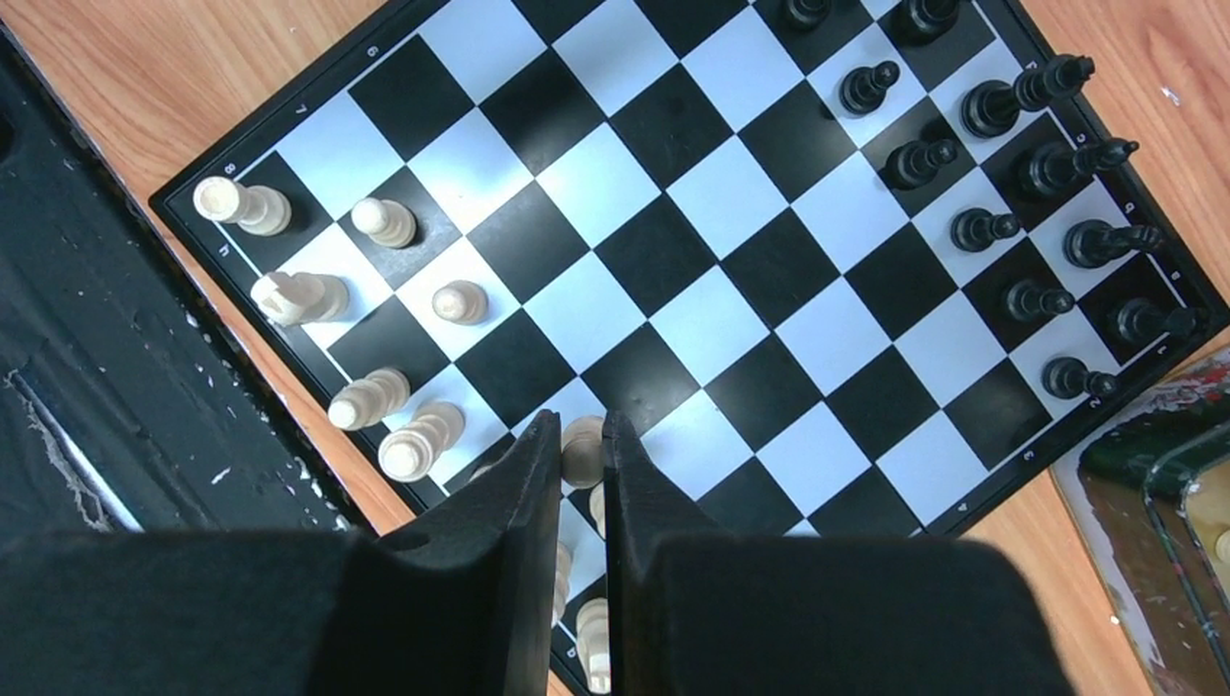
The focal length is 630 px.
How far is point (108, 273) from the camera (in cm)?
22.7
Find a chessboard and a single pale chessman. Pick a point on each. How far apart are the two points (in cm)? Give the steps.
Chessboard: pixel (696, 319), depth: about 22.2 cm
Single pale chessman: pixel (580, 450), depth: about 14.7 cm
Offset in the image plane: about 5.1 cm
Depth offset = 22.2 - 14.7 = 7.5 cm
Distance = sqrt(offset in the image plane^2 + depth offset^2) = sqrt(5.1^2 + 7.5^2) = 9.1 cm
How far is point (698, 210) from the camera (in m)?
0.219
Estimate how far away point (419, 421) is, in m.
0.201
